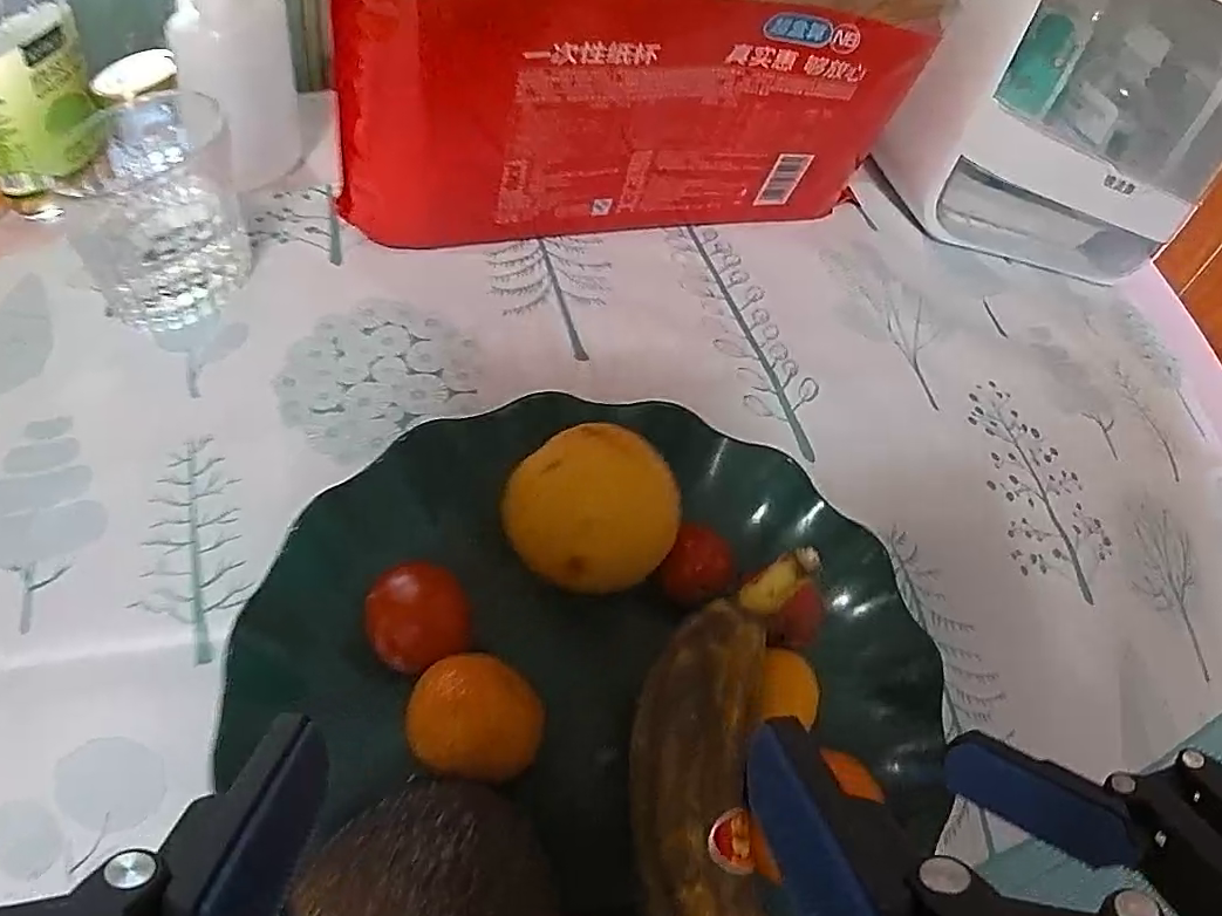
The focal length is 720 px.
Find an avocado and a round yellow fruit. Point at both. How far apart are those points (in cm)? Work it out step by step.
Avocado: pixel (431, 899), depth ≈ 15.1 cm
Round yellow fruit: pixel (588, 507), depth ≈ 21.4 cm
Gap across the image ≈ 10.1 cm
Depth gap = 21.4 - 15.1 = 6.3 cm
Distance = √(gap across the image² + depth gap²) = √(10.1² + 6.3²) = 11.9 cm
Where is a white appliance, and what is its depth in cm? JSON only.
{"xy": [1057, 63], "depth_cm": 28.6}
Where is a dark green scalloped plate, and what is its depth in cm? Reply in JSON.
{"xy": [425, 497], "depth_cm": 24.4}
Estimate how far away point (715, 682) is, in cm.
19.5
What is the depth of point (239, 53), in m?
0.262
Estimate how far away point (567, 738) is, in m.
0.224
